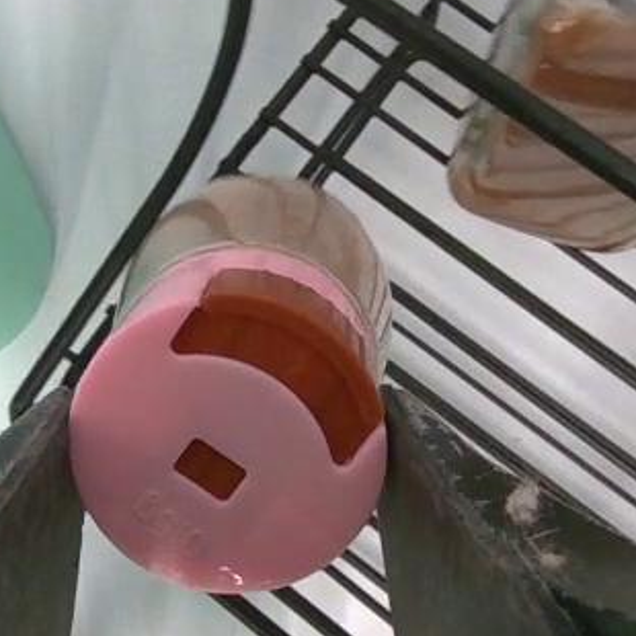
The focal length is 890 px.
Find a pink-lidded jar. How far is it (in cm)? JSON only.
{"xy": [224, 407], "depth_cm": 12.3}
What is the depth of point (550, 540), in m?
0.081
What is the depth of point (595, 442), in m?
0.358
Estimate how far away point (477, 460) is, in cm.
10.5
